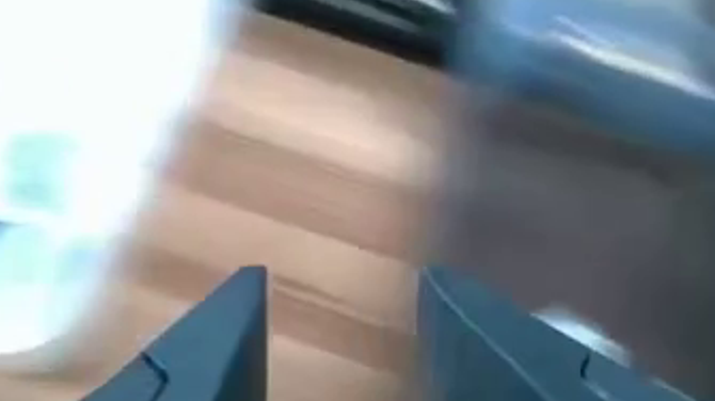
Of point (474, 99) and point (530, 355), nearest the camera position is point (530, 355).
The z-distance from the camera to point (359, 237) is 0.283 meters.
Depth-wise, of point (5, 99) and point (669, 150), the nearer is point (5, 99).
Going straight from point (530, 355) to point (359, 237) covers 0.206 meters.
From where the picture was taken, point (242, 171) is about 0.283 meters away.
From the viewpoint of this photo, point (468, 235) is 0.293 meters away.
